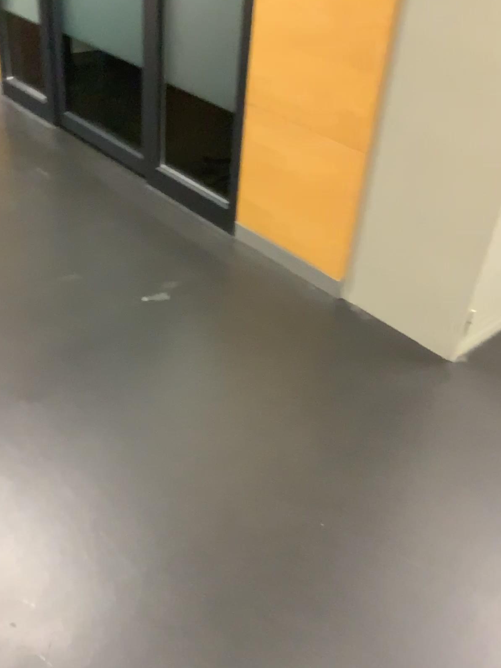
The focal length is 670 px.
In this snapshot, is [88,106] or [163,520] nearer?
[163,520]

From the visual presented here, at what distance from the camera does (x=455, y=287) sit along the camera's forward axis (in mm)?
2194

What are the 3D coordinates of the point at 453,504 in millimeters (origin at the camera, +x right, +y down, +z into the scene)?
(532, 449, 1788)

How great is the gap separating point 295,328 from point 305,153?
2.16 feet

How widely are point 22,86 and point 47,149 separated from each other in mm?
844

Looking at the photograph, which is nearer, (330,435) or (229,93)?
(330,435)

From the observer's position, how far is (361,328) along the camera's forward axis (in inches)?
94.9

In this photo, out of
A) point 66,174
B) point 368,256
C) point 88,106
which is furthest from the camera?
point 88,106

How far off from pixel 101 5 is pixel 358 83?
5.81 feet

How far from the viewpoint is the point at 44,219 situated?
287 centimetres

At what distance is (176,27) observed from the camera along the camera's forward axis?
2818 millimetres

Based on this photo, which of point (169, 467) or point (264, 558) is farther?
point (169, 467)

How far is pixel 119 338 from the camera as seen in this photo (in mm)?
2236

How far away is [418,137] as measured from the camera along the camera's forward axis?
2.10 meters

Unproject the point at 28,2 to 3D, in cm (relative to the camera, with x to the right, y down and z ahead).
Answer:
(-127, -189, 376)

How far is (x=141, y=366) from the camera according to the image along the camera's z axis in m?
2.13

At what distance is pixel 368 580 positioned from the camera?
158cm

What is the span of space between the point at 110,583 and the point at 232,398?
2.28 feet

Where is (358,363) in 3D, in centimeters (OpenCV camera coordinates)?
(36, 10, 225)

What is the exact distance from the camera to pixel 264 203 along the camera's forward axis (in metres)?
2.74

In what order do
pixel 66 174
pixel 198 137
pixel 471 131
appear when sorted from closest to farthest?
pixel 471 131
pixel 66 174
pixel 198 137

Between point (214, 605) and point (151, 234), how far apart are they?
68.0 inches

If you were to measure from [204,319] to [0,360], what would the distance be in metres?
0.69
